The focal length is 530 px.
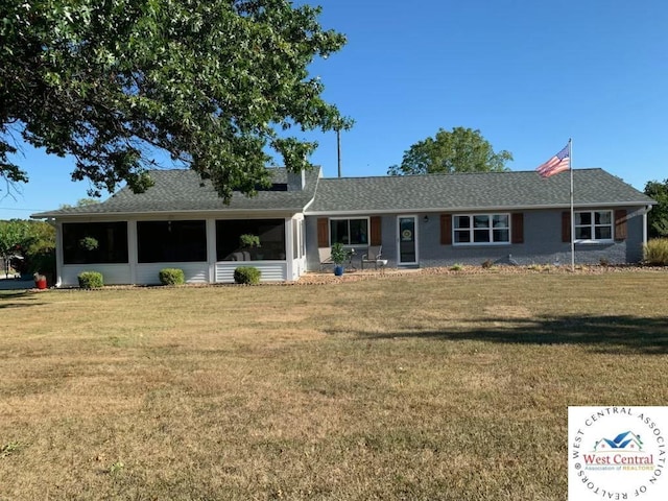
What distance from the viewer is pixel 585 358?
633cm

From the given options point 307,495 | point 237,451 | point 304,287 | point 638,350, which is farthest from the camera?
point 304,287

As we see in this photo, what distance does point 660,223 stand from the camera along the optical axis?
26.3m

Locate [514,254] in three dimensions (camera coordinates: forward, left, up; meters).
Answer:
(20.83, -7.03, -0.14)

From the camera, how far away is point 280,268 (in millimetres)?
18062

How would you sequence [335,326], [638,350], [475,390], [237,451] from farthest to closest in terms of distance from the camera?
[335,326]
[638,350]
[475,390]
[237,451]

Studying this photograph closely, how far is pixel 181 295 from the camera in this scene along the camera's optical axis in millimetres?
14688

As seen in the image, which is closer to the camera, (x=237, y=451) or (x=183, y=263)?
(x=237, y=451)

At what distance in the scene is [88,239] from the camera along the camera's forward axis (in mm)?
18156

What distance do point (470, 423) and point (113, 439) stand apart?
292cm

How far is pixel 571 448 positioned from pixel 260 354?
468cm

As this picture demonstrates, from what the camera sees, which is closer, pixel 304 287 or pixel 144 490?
pixel 144 490

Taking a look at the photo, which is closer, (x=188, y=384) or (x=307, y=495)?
(x=307, y=495)

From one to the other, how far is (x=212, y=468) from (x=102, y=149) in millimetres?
9055

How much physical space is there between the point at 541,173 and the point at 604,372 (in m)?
14.5

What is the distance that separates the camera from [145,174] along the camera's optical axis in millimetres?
13297

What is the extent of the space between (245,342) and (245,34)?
469cm

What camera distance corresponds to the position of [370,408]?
15.9ft

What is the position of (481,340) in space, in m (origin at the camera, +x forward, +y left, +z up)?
(7.56, -2.10, -1.28)

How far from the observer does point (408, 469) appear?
12.0ft

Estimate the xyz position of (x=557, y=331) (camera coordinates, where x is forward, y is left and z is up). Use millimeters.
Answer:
(8086, -3396, -1227)

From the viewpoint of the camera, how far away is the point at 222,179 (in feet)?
33.5

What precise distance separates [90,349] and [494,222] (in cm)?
1678
